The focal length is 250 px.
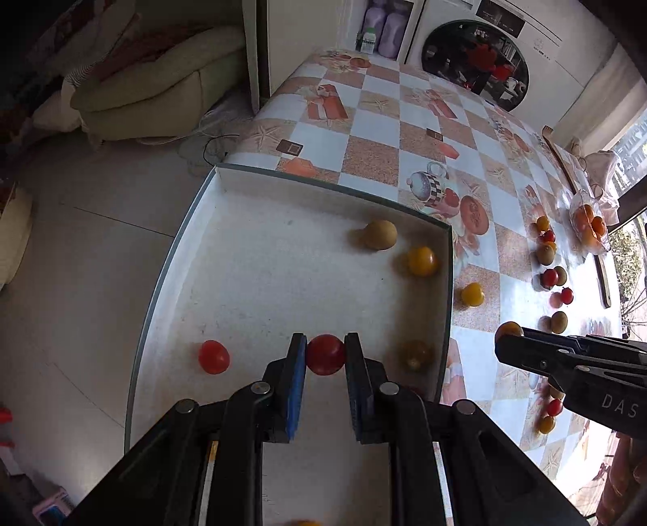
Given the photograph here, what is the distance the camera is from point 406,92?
0.322m

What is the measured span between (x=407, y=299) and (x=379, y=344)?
0.045 meters

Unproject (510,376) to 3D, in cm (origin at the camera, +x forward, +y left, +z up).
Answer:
(18.7, -18.8, -10.1)

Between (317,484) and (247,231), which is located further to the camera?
(247,231)

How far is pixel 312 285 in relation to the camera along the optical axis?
0.630ft

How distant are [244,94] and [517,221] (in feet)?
4.622

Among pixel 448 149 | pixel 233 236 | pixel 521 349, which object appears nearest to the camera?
pixel 521 349

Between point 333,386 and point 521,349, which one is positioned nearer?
point 521,349

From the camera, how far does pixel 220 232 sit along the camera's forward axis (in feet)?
0.650

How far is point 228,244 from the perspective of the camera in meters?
0.195

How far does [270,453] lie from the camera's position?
0.480 feet

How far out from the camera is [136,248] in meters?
0.758

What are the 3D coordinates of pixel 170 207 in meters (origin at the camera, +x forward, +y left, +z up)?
(0.824, 0.619, 0.271)

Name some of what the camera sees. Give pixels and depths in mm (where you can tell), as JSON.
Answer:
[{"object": "dark tomato", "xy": [416, 355], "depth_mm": 168}, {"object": "sofa", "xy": [161, 81]}, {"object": "brown kiwi", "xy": [379, 234], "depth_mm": 192}, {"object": "red tomato", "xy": [325, 355], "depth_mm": 112}, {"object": "white tray", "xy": [242, 178], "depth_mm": 193}, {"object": "yellow tomato", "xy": [421, 261], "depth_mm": 192}]

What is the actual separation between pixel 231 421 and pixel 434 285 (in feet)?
0.609

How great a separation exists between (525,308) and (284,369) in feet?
0.882

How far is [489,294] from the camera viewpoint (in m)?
0.213

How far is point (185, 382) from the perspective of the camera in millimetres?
155
